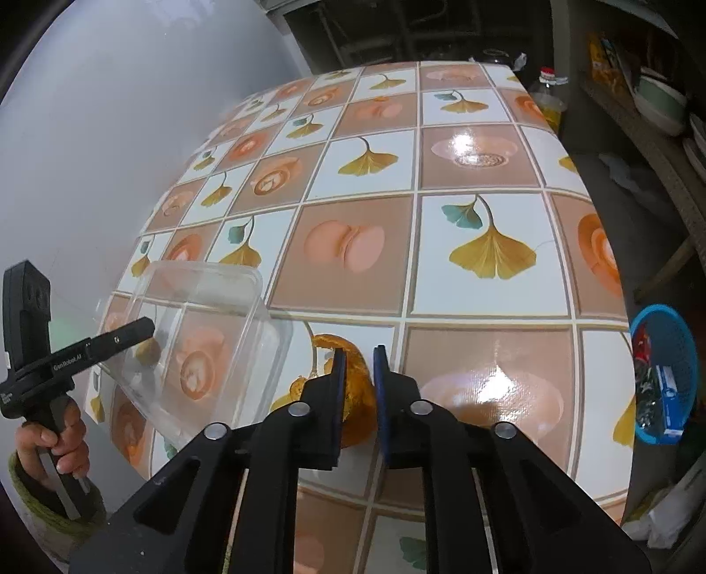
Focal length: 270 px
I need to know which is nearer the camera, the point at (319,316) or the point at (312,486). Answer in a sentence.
Of the point at (319,316) and the point at (312,486), the shallower in depth is the point at (312,486).
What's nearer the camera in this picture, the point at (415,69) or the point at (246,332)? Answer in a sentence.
Of the point at (415,69) and the point at (246,332), the camera is closer to the point at (246,332).
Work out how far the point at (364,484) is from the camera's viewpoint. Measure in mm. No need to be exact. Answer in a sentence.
Measured from the camera, the point at (364,484) is 110 millimeters away.
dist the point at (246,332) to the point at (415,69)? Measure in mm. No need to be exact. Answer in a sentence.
The straight-line distance between the point at (246,332) and the point at (415,69) is 419 millimeters.
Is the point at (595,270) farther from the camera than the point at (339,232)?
No
